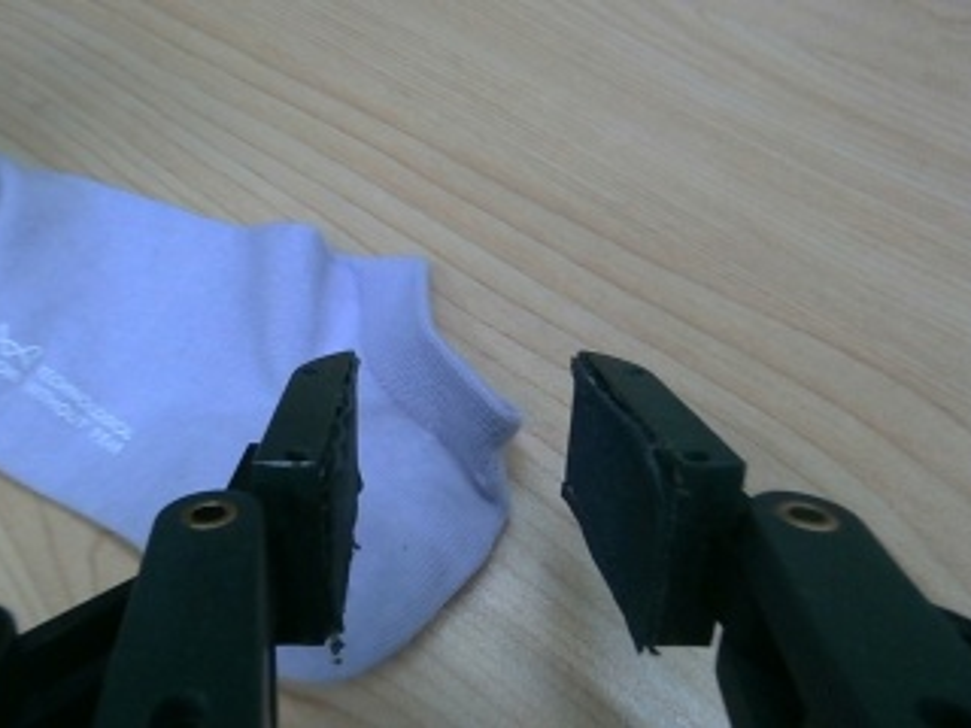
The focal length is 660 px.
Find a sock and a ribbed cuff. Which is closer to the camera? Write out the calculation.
Sock: at (74, 347), depth ≈ 15.7 cm
Ribbed cuff: at (435, 377), depth ≈ 13.7 cm
Compare the depths: 13.7 < 15.7
Closer to the camera: ribbed cuff
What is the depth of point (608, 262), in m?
0.160
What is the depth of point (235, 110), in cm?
20.4
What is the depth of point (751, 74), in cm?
19.1
